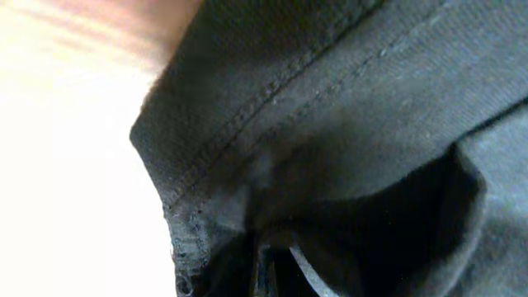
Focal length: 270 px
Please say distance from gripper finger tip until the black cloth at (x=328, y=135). 4.5 centimeters
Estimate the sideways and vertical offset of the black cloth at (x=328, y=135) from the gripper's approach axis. 2.1 centimeters to the right; 3.9 centimeters up
